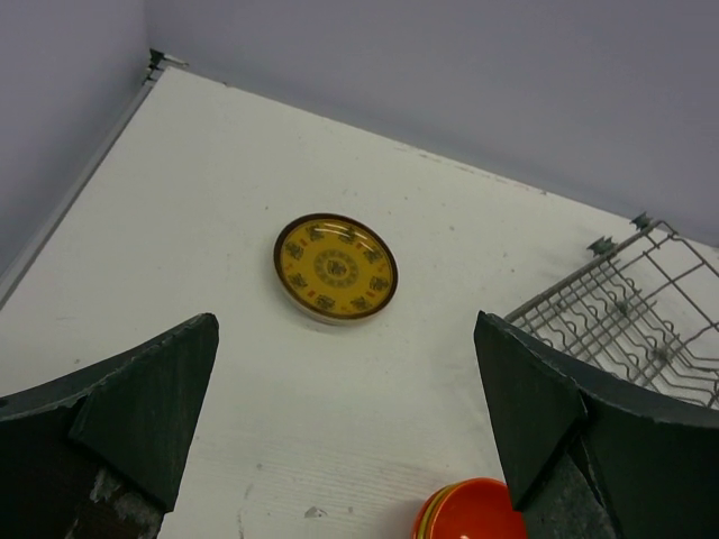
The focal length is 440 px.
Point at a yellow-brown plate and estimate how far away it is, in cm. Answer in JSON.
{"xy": [335, 266], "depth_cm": 52.6}
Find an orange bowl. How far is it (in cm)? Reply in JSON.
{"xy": [475, 510], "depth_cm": 37.3}
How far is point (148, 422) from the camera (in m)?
0.101
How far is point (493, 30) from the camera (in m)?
0.604
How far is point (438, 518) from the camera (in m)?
0.351
